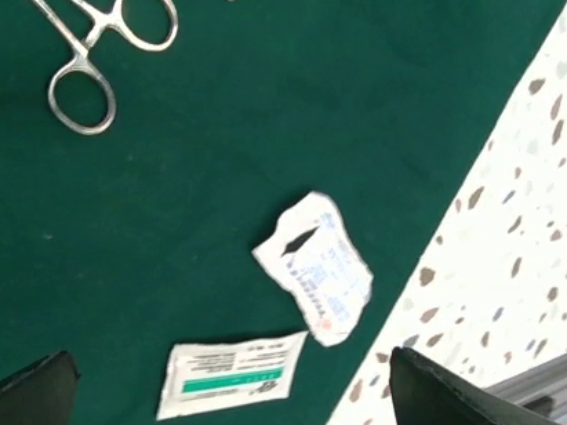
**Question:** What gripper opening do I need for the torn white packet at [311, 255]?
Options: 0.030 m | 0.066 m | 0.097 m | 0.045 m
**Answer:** 0.045 m

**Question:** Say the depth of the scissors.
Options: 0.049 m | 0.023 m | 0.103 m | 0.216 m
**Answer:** 0.216 m

